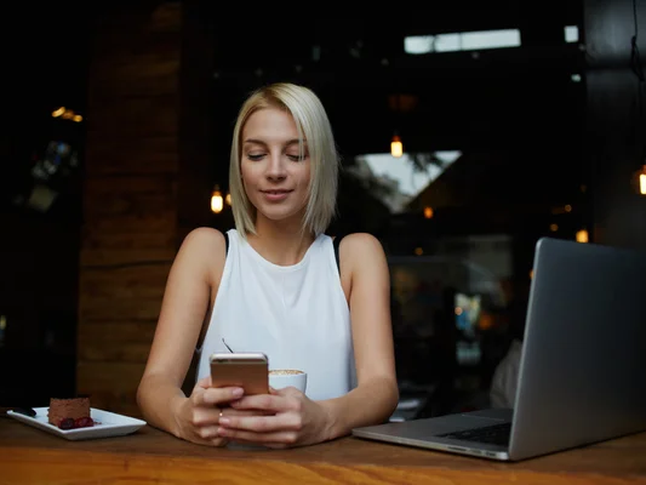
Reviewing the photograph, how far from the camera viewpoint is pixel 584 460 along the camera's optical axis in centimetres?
101

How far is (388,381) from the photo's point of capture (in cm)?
152

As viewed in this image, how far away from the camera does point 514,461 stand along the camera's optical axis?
98 centimetres

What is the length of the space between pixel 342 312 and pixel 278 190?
1.25 ft

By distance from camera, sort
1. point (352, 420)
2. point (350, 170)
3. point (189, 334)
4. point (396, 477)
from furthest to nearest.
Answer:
point (350, 170)
point (189, 334)
point (352, 420)
point (396, 477)

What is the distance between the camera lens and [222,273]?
1.77 meters

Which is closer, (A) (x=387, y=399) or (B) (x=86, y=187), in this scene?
(A) (x=387, y=399)

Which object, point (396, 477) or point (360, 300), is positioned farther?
point (360, 300)

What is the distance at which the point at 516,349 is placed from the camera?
13.4 feet

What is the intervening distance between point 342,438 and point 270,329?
561 mm

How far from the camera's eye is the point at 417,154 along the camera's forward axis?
645 centimetres

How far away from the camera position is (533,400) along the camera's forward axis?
97 cm

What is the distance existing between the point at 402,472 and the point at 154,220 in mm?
3345

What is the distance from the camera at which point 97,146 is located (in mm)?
4208

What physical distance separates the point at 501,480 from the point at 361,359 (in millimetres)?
687

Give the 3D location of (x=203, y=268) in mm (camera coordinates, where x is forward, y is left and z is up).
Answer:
(1727, 308, -67)

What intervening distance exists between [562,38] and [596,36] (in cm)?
50

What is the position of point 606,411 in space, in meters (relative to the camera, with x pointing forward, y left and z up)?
(1.16, -0.48, -0.29)

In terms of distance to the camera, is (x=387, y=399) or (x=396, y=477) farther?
(x=387, y=399)

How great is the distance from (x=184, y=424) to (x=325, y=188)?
0.72m

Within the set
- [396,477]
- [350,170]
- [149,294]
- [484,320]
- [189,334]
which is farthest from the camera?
[484,320]

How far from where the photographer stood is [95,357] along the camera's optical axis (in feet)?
13.4

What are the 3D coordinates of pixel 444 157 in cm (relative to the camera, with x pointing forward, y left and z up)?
(643, -115, 81)
